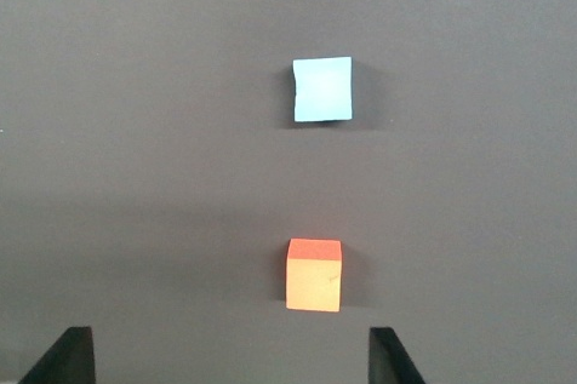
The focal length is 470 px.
what's the camera-frame offset from the orange block at (315,276) to the blue block at (323,89) (left/right, up/down, forward/back)?
A: 0.2cm right; 20.1cm up; 4.4cm back
B: 0.2cm right; 20.1cm down; 4.4cm back

A

Quick check: is the orange block at (315,276) narrow enough for fingers that open to 3.5cm?
A: Yes
B: No

B

Is the measured width of the blue block at (323,89) below 10cm?
A: No
B: Yes

B

